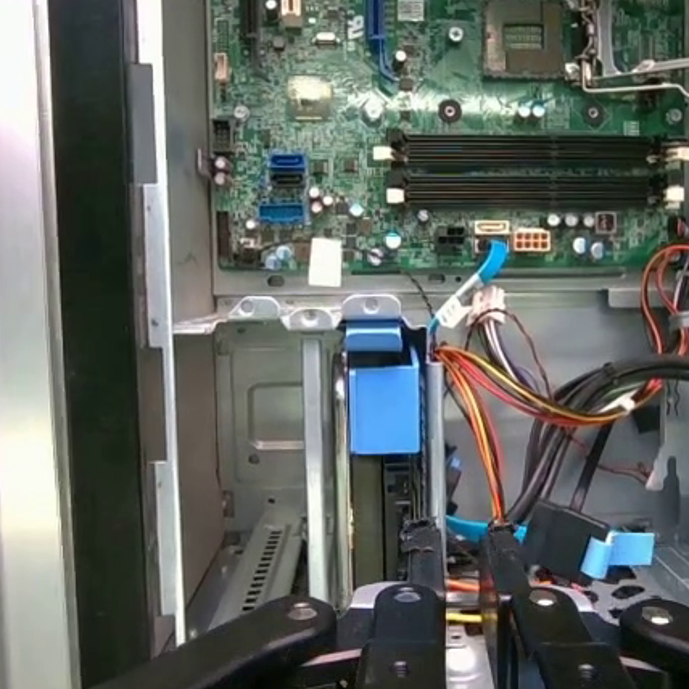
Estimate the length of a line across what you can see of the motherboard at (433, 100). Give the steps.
Actual size ≈ 24.6 cm
Opposite edges: (211, 100), (683, 100)
Apparent size = 683 − 211 = 472 px
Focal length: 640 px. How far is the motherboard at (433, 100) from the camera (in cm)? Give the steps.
Distance from the camera = focal length × actual size / apparent size = 640 × 24.6 / 472 = 33.4 cm
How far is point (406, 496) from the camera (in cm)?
19.9
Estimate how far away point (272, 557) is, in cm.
29.5
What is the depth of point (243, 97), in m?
0.32
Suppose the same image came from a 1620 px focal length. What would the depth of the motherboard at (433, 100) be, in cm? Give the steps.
Distance from the camera = focal length × actual size / apparent size = 1620 × 24.6 / 472 = 84.4 cm
